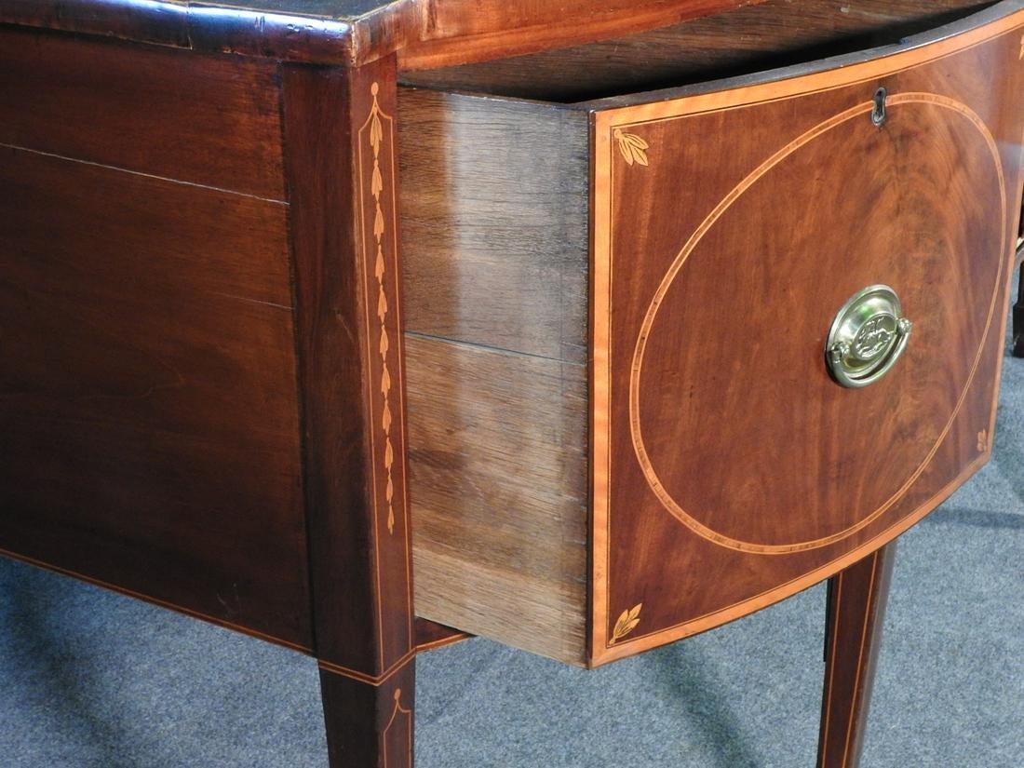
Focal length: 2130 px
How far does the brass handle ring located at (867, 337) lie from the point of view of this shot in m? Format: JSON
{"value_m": 1.24}
